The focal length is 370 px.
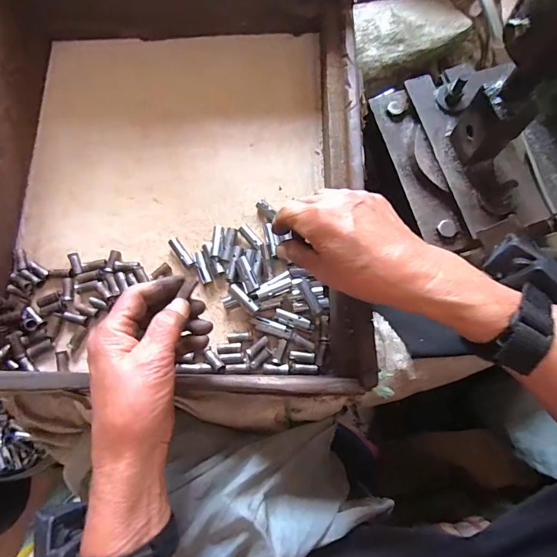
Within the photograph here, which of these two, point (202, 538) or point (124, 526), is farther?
point (202, 538)

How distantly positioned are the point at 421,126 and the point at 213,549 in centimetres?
45.8

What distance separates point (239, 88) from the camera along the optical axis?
46.6 centimetres

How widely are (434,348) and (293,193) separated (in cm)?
22.2

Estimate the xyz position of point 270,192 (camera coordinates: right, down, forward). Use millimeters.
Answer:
(-9, -97, 419)

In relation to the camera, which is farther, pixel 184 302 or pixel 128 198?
pixel 128 198

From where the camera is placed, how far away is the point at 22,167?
43.2cm

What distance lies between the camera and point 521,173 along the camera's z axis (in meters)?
0.39

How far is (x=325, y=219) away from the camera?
26.0 centimetres

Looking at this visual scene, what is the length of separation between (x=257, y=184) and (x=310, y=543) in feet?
1.16

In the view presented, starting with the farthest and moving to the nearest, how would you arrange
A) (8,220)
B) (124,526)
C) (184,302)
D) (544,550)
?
(8,220)
(544,550)
(184,302)
(124,526)

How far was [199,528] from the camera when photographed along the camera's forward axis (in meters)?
0.30

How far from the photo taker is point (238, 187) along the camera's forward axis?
0.42 m

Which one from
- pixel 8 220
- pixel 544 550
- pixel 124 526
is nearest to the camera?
pixel 124 526

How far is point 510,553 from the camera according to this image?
329 millimetres

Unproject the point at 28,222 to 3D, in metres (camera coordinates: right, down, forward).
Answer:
(-0.287, -0.065, 0.426)

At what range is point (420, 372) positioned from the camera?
390mm

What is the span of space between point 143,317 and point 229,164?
22.3 centimetres

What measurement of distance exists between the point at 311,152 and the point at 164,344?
0.913 feet

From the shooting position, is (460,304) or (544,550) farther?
(544,550)

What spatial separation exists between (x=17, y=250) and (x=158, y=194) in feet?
0.55

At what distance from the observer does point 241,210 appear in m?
0.42

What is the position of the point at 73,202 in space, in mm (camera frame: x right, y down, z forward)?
(-238, -89, 433)
